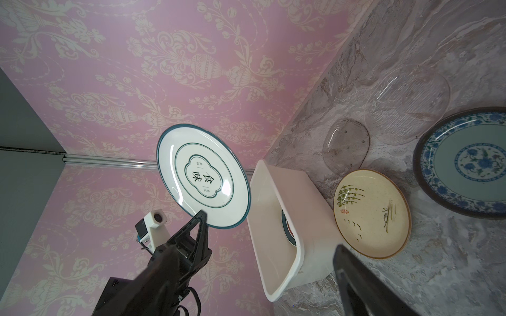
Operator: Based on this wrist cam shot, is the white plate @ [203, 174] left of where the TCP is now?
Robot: yep
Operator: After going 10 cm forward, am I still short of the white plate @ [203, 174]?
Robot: yep
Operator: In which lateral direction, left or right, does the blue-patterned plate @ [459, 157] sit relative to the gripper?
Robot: right
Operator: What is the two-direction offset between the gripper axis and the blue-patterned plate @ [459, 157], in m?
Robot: right 0.335, then down 0.046
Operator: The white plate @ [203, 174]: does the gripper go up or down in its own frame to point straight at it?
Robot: down
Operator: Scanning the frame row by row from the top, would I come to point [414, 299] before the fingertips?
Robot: nope
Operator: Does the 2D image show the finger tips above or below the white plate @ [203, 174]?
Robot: below
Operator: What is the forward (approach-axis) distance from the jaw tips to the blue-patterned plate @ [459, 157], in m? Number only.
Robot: 0.189
